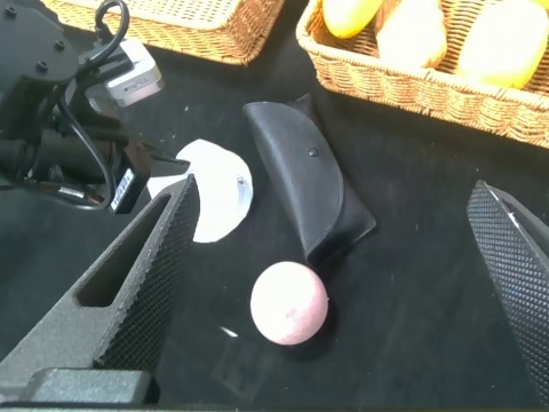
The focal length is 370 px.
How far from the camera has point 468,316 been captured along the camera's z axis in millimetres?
282

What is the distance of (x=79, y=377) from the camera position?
76 mm

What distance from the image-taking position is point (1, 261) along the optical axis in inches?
20.53

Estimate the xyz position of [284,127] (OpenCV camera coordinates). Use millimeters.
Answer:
(10, -76, 362)

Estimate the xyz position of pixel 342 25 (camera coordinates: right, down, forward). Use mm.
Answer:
(62, -163, 332)

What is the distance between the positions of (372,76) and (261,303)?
220mm

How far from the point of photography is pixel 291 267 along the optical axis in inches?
12.56

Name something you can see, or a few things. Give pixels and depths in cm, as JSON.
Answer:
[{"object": "pale pink bun", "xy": [289, 302], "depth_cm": 30.4}, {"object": "black half-moon pouch", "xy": [303, 172], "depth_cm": 34.0}]

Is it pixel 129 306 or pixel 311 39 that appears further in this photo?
pixel 311 39

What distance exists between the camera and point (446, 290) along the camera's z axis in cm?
29.4

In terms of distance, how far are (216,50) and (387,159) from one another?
0.803ft

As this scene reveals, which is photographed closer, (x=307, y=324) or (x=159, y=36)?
(x=307, y=324)

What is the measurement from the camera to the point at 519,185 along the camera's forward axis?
0.958ft

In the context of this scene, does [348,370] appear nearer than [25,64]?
No

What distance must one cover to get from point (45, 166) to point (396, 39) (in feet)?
1.00

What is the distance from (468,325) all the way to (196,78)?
0.41 metres

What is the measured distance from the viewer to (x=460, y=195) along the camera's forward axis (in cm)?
31.0

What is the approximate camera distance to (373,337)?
1.009 feet
